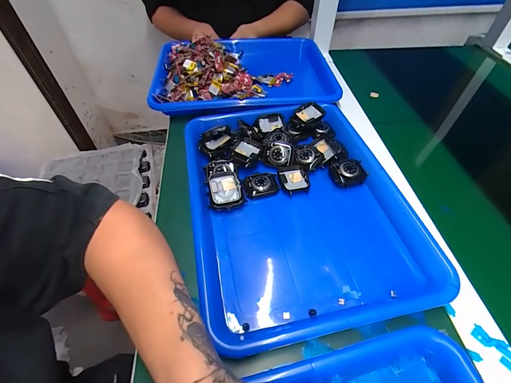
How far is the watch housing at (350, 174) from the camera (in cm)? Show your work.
Endpoints: (329, 173), (367, 173)
Physical span ≈ 5.2 cm
Span in pixels = 367 − 329 = 38 px
Focal length ≈ 270 px
Depth = focal length × physical span ÷ span in pixels = 270 × 5.2 ÷ 38 = 36.9 cm
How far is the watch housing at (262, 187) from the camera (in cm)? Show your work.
Endpoints: (244, 189), (276, 181)
Physical span ≈ 4.5 cm
Span in pixels = √((276 − 244)² + (189 − 181)²) = 33 px
Depth = focal length × physical span ÷ span in pixels = 270 × 4.5 ÷ 33 = 36.8 cm
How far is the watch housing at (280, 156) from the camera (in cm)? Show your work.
Endpoints: (263, 154), (292, 154)
Physical span ≈ 4.1 cm
Span in pixels = 292 − 263 = 29 px
Depth = focal length × physical span ÷ span in pixels = 270 × 4.1 ÷ 29 = 38.2 cm
